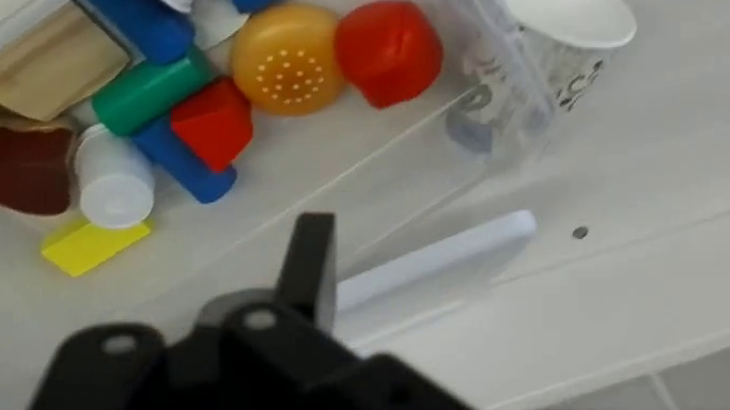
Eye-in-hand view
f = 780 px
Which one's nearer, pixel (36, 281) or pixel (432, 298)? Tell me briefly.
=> For pixel (36, 281) versus pixel (432, 298), closer to the camera is pixel (36, 281).
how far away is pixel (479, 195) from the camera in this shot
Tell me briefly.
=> The camera sees pixel (479, 195) at a depth of 0.560 metres.
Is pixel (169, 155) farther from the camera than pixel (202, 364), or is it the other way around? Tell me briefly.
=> Given pixel (169, 155) and pixel (202, 364), the farther one from the lens is pixel (169, 155).
